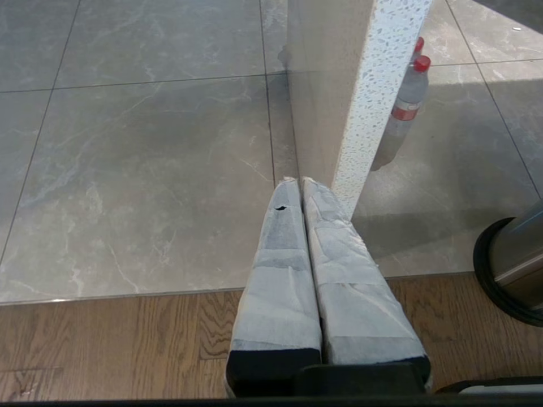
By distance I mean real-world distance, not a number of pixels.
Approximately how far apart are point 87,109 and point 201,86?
325 millimetres

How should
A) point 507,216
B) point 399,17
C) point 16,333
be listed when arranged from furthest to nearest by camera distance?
1. point 507,216
2. point 16,333
3. point 399,17

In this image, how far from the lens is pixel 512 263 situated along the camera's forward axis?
0.683 meters

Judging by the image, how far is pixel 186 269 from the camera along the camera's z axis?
790 millimetres

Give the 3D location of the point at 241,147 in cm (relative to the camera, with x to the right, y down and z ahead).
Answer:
(-7.8, -14.3, 95.1)

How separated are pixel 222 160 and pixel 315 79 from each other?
0.452 m

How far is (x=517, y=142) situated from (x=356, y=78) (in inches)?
33.02

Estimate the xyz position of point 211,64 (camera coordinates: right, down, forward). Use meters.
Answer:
(-0.182, -0.418, 1.108)

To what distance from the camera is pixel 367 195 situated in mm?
870

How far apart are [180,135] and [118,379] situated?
59.1 centimetres

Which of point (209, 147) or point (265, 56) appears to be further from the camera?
point (265, 56)

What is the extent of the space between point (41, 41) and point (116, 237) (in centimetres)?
80.7

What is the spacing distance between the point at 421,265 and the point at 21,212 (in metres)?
0.928

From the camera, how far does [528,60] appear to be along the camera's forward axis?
108.0cm

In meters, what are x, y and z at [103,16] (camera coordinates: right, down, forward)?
(-0.571, -0.635, 1.242)

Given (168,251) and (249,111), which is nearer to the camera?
(168,251)

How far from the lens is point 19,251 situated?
2.680 feet

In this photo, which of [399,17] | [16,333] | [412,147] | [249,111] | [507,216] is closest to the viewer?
[399,17]

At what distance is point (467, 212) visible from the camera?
2.766 ft

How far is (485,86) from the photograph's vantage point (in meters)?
1.032

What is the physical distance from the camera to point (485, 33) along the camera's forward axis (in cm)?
114.3

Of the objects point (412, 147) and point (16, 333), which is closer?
point (16, 333)

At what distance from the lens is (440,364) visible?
0.689 metres
